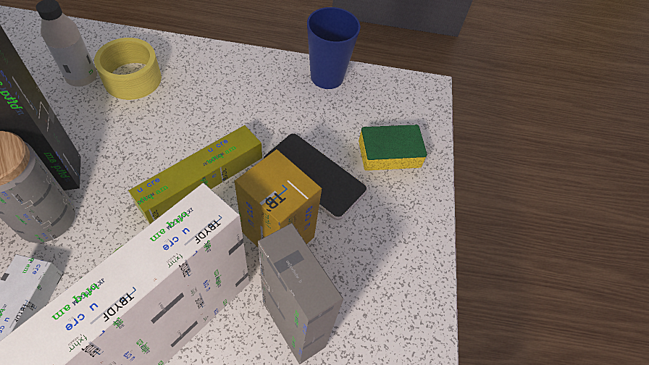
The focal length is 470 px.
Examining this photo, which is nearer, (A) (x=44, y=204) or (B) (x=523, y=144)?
(A) (x=44, y=204)

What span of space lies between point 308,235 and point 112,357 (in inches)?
11.01

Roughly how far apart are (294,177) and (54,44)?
437mm

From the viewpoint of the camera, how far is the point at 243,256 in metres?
0.535

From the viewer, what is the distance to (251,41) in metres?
1.992

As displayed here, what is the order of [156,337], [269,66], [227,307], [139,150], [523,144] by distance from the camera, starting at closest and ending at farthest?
[156,337] → [227,307] → [139,150] → [269,66] → [523,144]

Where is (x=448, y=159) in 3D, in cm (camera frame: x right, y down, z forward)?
(19.9, -3.7, 75.2)

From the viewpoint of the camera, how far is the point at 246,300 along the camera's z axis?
60.2 cm

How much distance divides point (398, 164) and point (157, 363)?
16.79 inches

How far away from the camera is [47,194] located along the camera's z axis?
22.22 inches

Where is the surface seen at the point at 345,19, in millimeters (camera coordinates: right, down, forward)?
(34, -265, 760)

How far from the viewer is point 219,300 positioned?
1.849 feet

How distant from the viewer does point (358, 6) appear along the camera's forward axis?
6.738 feet

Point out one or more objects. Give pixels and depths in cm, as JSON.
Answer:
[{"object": "box", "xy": [297, 292], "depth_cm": 42.1}, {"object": "sponge", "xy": [392, 147], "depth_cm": 71.0}, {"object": "phone", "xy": [325, 174], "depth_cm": 70.6}]

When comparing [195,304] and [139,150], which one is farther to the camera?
[139,150]

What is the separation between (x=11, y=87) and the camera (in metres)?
0.497

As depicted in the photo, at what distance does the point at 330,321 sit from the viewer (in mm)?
468

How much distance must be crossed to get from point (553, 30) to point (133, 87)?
2095mm
